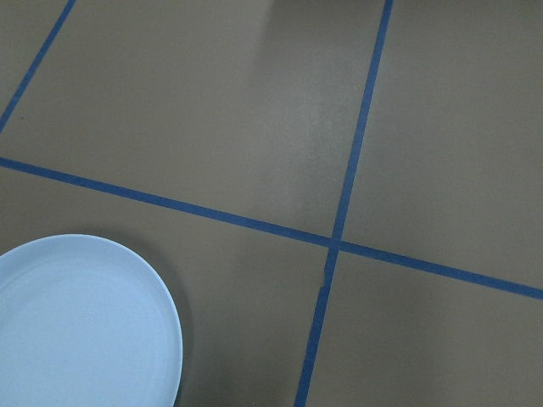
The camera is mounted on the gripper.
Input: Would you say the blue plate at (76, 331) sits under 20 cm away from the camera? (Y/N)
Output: N
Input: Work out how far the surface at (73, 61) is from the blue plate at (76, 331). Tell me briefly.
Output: My estimate is 31.8 cm.
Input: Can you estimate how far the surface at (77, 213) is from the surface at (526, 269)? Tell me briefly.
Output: Best guess: 46.0 cm.
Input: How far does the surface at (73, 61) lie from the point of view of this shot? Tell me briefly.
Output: I'd estimate 47.6 cm.
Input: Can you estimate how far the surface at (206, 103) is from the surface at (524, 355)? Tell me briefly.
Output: Around 41.2 cm.
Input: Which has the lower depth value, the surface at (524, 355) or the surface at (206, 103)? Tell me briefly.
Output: The surface at (524, 355), it seems.
